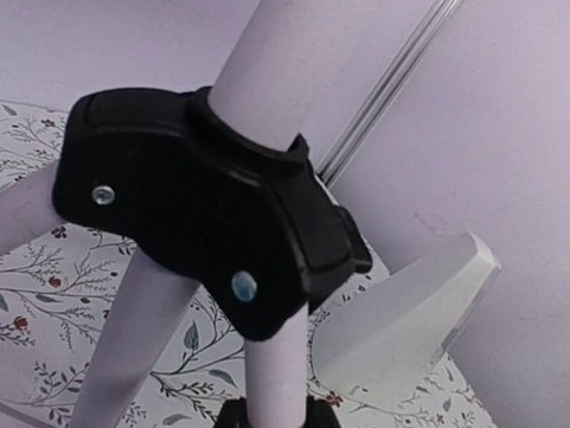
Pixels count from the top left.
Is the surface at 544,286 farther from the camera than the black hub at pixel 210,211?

Yep.

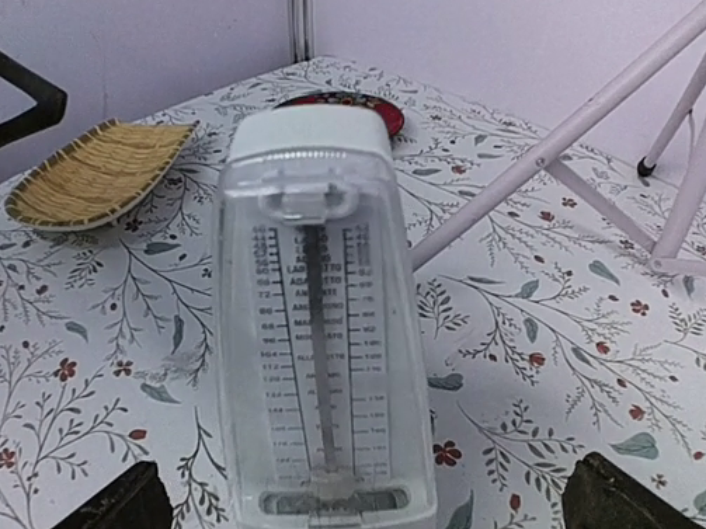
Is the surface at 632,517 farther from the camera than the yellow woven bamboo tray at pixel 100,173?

Nope.

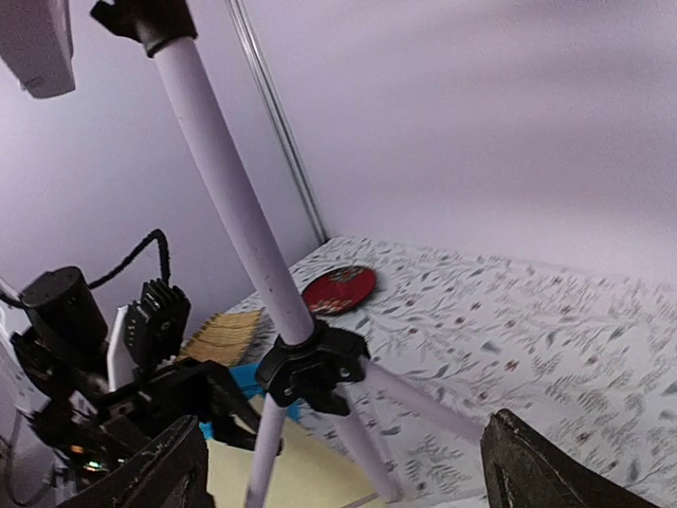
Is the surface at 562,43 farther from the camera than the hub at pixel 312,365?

Yep.

